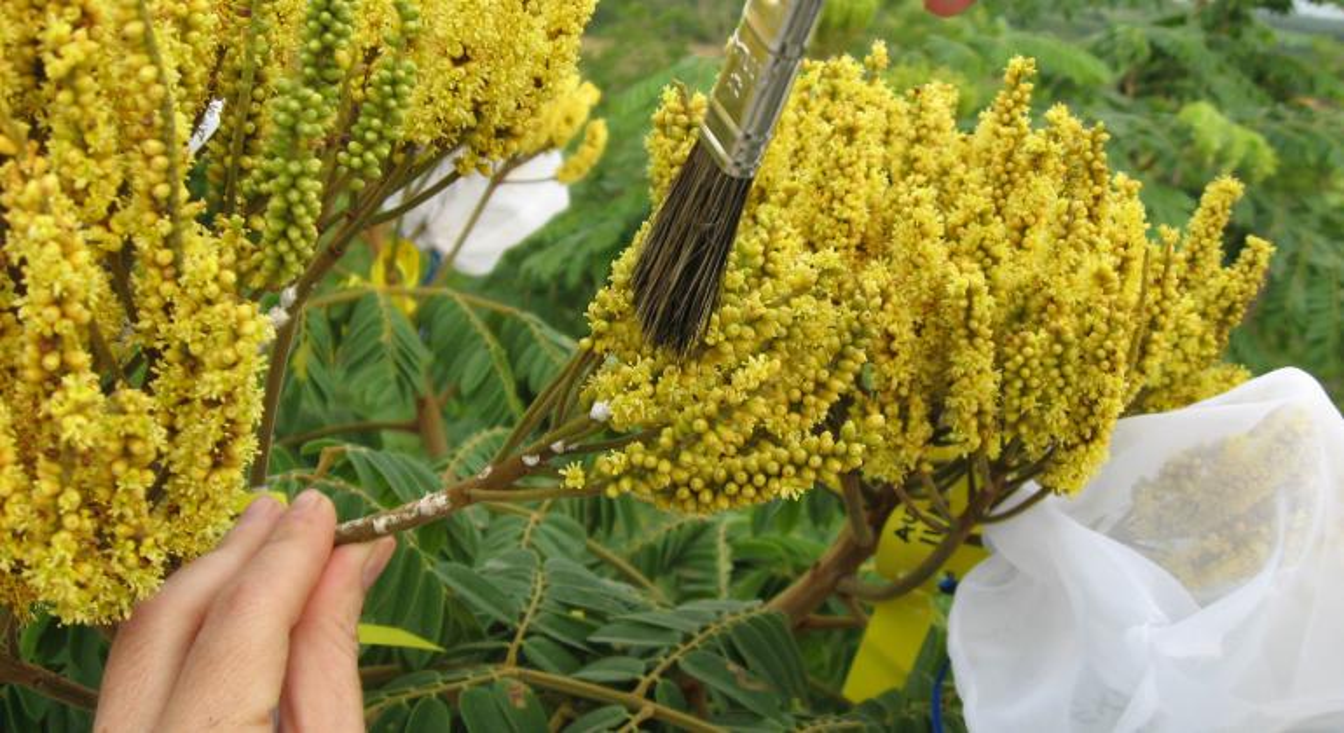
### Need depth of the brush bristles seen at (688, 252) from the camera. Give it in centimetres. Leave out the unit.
45.8

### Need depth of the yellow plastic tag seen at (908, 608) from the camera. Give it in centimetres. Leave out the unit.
68.9

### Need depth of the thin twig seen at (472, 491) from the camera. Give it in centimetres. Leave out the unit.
49.4

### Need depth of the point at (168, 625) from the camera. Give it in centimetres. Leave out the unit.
45.5

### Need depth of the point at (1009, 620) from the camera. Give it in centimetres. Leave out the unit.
61.8

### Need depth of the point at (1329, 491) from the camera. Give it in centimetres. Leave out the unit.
56.8

